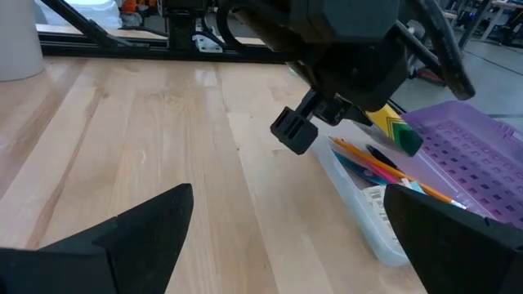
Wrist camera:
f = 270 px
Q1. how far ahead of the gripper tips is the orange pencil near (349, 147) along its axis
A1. 0.25 m.

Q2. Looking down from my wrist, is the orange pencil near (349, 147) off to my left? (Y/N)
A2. N

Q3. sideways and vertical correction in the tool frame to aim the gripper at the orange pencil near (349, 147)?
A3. 0.11 m to the right, 0.07 m down.

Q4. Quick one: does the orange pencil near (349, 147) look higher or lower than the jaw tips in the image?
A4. Higher.

